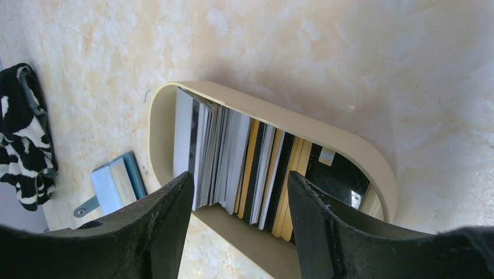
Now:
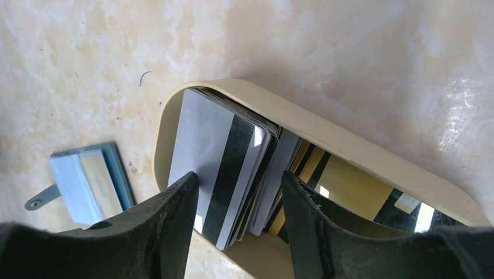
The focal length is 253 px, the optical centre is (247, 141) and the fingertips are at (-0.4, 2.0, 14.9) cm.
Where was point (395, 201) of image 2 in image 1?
[318, 157]
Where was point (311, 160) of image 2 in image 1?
[253, 132]
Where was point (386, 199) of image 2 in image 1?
[309, 155]
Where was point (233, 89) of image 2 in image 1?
[192, 85]
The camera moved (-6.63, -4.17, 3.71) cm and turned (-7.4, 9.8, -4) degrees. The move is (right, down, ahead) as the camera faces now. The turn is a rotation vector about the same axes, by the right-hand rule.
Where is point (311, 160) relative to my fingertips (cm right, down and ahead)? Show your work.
Same point in image 1: (253, 132)
Lens distortion: small
Corrected for the turn = (253, 132) rotated by (7.4, -9.8, 4) degrees = (211, 98)
Shift in x = 211 − 311 = -100 px
Pixels from centre = 211 − 247 = -36 px
Depth = (focal length × move right − pixels from centre × move ahead) / shift = (253 × (-6.63) − (-36) × 3.71) / (-100) = (-1677.39 − (-133.56)) / (-100) = -1543.83 / (-100) = 15.4 cm
Right of the camera = (x − centre x) × depth / focal length = (311 − 247) × 15.4 / 253 = 3.9 cm
Down from the camera = (y − centre y) × depth / focal length = (160 − 141) × 15.4 / 253 = 1.2 cm
From the fingertips = (right, down, depth) − fingertips = (3.9, 1.2, 15.4) − (-0.4, 2.0, 14.9) = (4.3, -0.8, 0.5) cm
Would closing now pinch that exact spot? maybe
